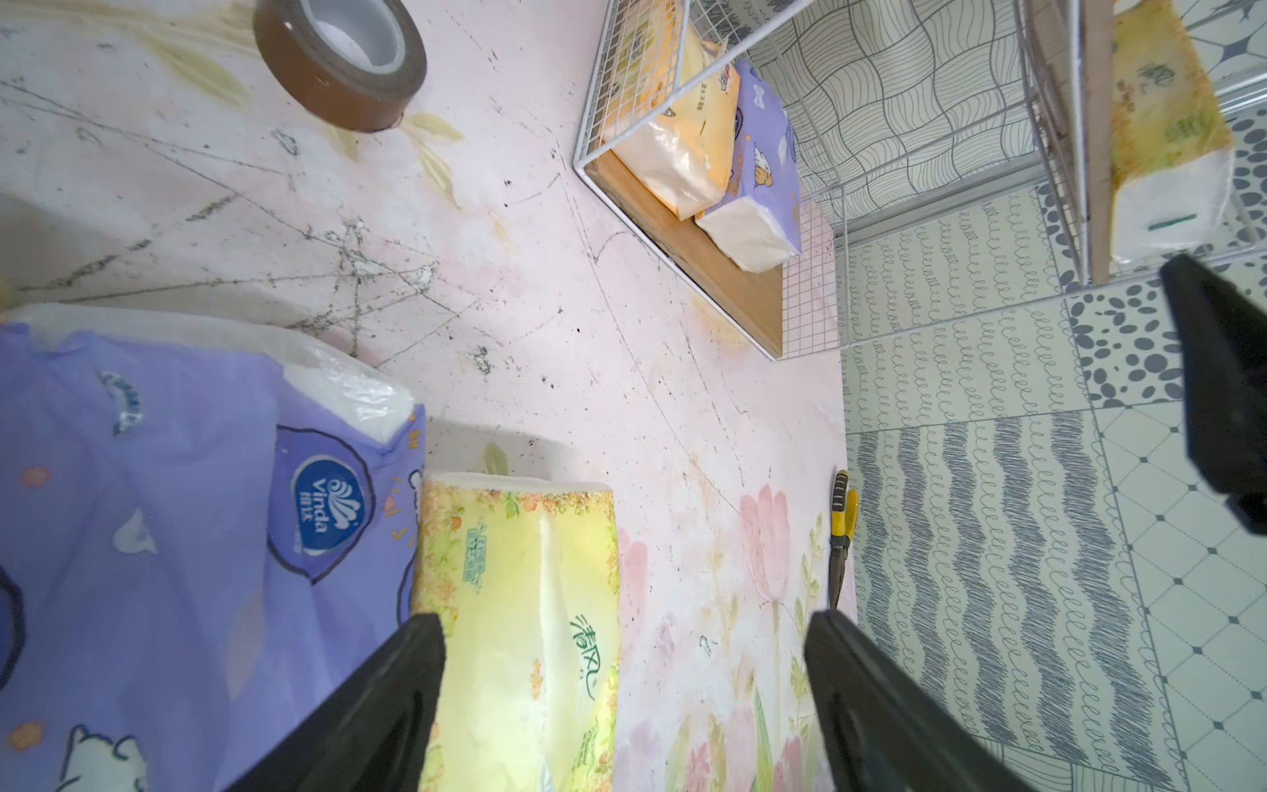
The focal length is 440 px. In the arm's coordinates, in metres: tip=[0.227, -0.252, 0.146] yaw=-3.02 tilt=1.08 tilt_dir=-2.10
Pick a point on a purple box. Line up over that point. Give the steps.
Purple box: pixel (171, 513)
Where the gripper would land: (449, 604)
Gap right in the image ≈ -0.070 m
Gap up in the image ≈ 0.025 m
Image right, in the arm's axes = (cos(yaw), sin(yaw)) = (cos(-3.02), sin(-3.02)) = (-0.993, -0.121)
Image up, in the arm's axes = (-sin(yaw), cos(yaw)) = (0.121, -0.993)
Move = gap right × image right + gap up × image up = -0.070 × (-0.993, -0.121) + 0.025 × (0.121, -0.993) = (0.073, -0.016) m
Goal = tip + move = (0.227, -0.252) + (0.073, -0.016) = (0.300, -0.268) m
Length of the move = √(0.073² + (-0.016)²) = 0.075 m
Lined up before moving (within 0.02 m)? 0.075 ≥ 0.02, so no
